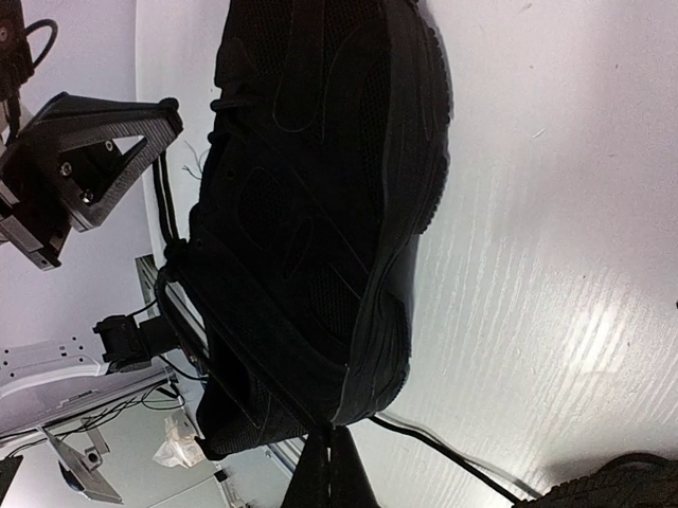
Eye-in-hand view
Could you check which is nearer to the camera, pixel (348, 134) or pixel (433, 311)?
pixel (348, 134)
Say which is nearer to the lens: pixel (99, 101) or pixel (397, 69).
pixel (397, 69)
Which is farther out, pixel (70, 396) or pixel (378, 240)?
pixel (70, 396)
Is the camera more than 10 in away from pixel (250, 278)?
no
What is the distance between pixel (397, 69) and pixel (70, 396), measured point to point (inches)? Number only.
35.6
